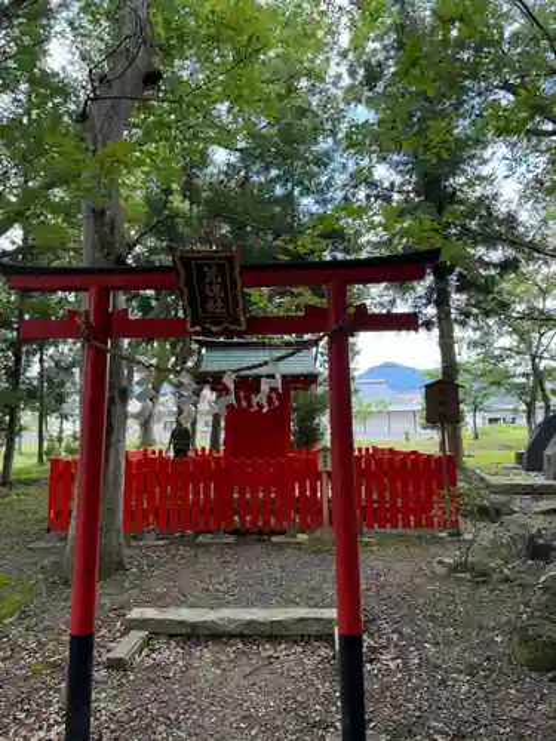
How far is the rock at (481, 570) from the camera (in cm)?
580.9
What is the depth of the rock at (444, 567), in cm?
609.4
